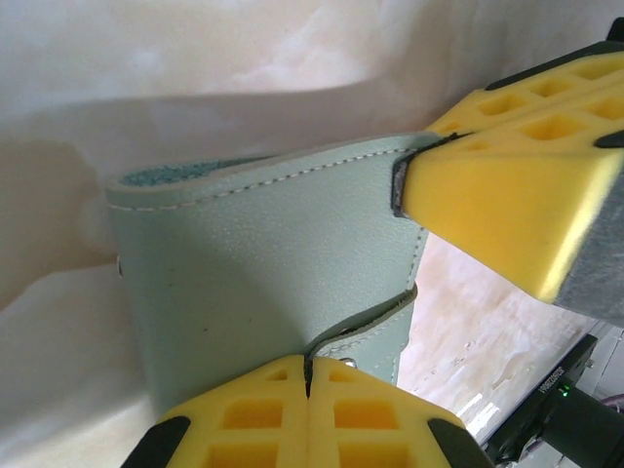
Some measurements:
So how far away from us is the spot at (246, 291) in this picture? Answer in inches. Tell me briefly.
Relative to the camera, the spot at (246, 291) sits at a depth of 2.9 in.

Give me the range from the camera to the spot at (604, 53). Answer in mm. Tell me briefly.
The camera is separated from the spot at (604, 53) by 99 mm.

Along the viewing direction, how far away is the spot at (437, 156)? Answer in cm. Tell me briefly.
Looking through the camera, the spot at (437, 156) is about 8.5 cm away.

